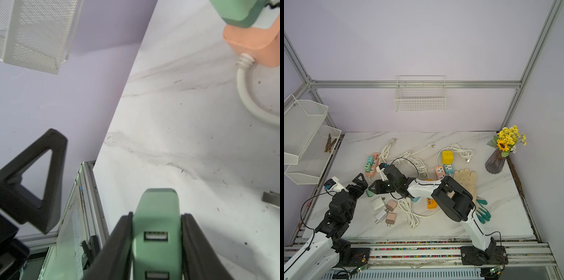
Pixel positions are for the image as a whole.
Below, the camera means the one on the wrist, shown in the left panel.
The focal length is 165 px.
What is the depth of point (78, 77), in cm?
39.3
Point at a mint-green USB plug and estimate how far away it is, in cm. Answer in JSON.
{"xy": [158, 202], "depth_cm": 9.7}
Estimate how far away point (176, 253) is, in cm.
8.2
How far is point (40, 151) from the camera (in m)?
0.14
